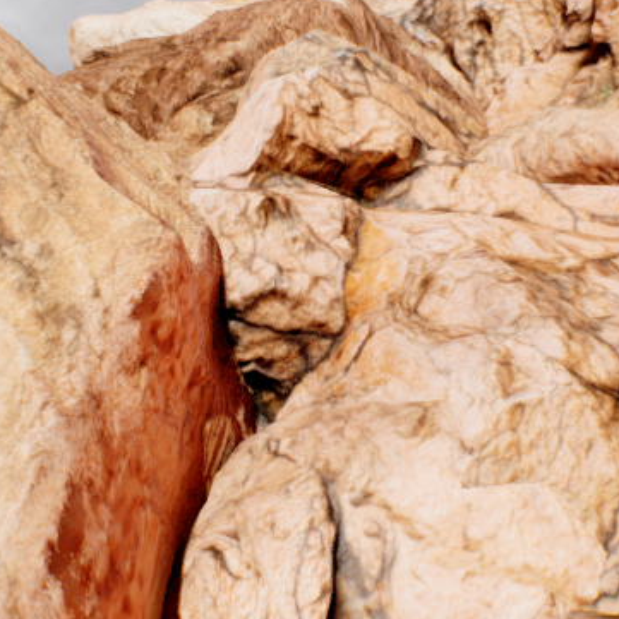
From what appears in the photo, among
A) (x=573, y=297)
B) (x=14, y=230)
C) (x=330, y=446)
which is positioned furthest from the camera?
(x=573, y=297)

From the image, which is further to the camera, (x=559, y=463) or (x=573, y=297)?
(x=573, y=297)

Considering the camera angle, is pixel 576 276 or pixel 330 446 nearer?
pixel 330 446

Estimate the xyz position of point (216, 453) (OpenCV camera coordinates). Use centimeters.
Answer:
(-186, 277, 1122)

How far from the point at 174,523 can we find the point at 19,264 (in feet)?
16.2

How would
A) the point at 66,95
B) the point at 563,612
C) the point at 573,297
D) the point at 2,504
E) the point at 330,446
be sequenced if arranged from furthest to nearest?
the point at 66,95 → the point at 573,297 → the point at 330,446 → the point at 563,612 → the point at 2,504

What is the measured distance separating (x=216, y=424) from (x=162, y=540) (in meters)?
2.74

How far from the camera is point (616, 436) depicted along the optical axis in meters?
9.06

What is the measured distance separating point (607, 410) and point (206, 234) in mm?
8287

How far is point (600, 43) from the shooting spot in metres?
31.3

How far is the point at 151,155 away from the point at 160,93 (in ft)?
25.3

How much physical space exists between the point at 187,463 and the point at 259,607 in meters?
2.65

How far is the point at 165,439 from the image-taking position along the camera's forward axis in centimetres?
855

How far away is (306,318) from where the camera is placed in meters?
12.8

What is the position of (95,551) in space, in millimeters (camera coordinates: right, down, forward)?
(-2253, 2481, 6001)

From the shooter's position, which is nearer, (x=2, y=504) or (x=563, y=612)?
(x=2, y=504)

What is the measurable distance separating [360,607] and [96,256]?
6.58 metres

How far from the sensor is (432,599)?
873 cm

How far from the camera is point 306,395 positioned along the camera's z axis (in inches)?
528

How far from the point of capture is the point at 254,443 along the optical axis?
11093 mm

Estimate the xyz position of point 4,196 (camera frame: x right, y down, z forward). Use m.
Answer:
(-4.55, -1.71, 7.90)

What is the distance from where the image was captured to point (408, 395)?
10.3 meters

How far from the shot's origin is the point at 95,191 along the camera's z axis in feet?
27.2
